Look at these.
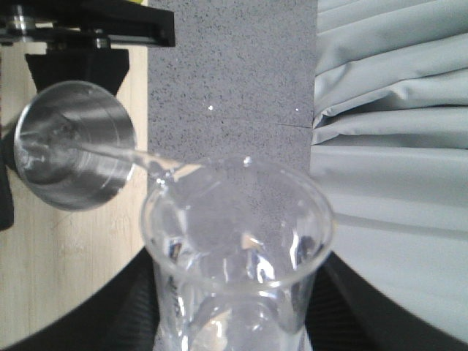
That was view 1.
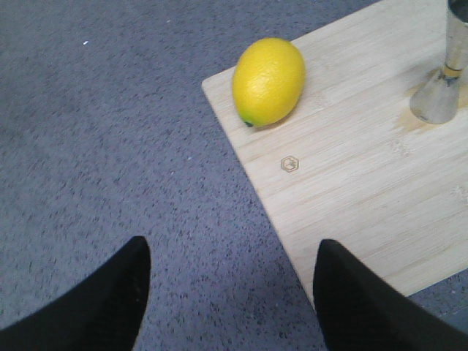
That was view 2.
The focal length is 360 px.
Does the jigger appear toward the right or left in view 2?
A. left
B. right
B.
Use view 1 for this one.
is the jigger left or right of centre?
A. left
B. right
A.
